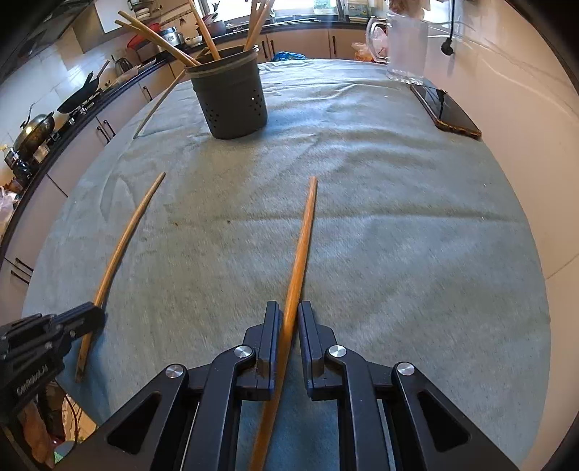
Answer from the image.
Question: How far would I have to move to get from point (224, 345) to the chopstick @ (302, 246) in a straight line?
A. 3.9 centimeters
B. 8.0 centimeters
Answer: B

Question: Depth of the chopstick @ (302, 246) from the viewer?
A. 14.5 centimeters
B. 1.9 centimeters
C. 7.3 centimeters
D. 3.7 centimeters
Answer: A

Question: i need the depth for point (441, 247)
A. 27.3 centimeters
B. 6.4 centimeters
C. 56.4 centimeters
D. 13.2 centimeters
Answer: D

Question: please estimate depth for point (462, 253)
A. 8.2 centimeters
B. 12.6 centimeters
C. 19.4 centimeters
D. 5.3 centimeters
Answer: B

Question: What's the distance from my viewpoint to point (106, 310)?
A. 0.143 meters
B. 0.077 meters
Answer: A

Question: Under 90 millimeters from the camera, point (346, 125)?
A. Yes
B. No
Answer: B

